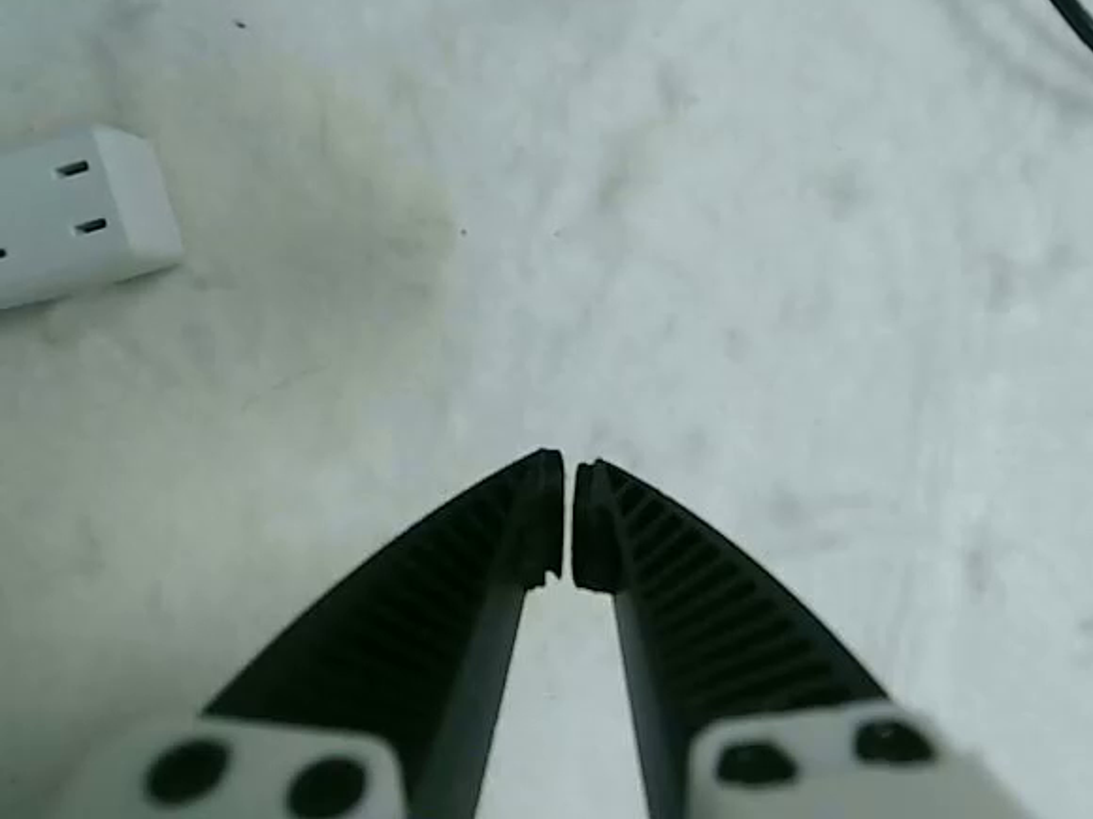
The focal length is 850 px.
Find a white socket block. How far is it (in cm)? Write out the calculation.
Pixel: (85, 208)
Edges: (54, 136), (95, 287)
Size in pixels = sqrt((95 - 54)**2 + (287 - 136)**2) = 156 px
Actual size ~ 3.1 cm
Depth = focal length * actual size / size in pixels = 850 * 3.1 / 156 = 16.9 cm
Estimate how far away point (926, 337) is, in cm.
20.7
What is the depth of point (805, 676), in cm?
9.1
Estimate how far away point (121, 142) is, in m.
0.181
